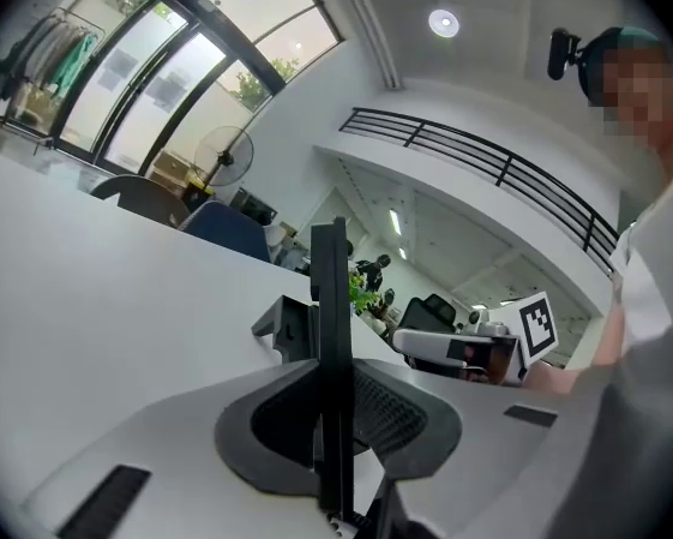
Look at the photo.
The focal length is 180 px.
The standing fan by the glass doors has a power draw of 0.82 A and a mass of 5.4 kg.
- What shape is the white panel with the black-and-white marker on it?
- Square, or nearly so
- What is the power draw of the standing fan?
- 0.82 A
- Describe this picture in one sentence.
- A tilted wide-angle view shows a black gripper over a white surface in a bright, high-ceilinged room, with a person in a white top at the right and a railed upper level behind.
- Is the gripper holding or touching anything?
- There is an upright black object between its jaws, which it seems to be holding.
- Between the spot at (220, 156) and the spot at (454, 237), which is nearer the lens? Use a full sentence.
- Of the spot at (454, 237) and the spot at (220, 156), the one in front from the camera's view is the spot at (220, 156).
- What distance is the point located at (329, 324) from the camera at? Use a full sentence.
- The distance between the camera and the point located at (329, 324) comes out to 0.10 m.
- If you stretched a string from the point located at (329, 324) straight to the spot at (220, 156), how long would it be? Use a full sentence.
- The distance from the point located at (329, 324) to the spot at (220, 156) is 2.60 m.
